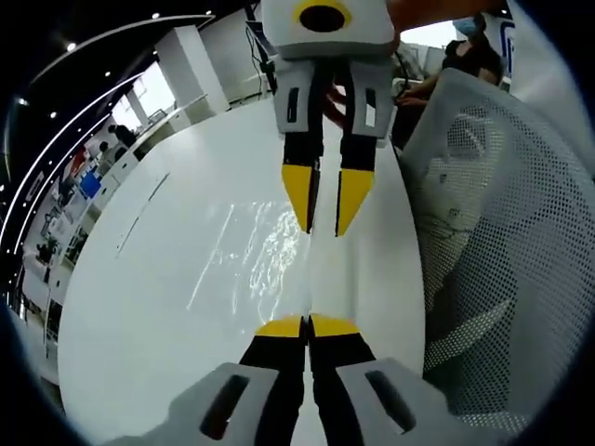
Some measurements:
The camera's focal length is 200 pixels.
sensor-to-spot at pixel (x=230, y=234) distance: 10.2 inches
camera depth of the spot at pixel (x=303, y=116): 4.7 inches
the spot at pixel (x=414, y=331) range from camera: 5.3 inches
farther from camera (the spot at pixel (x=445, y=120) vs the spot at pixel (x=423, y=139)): the spot at pixel (x=423, y=139)
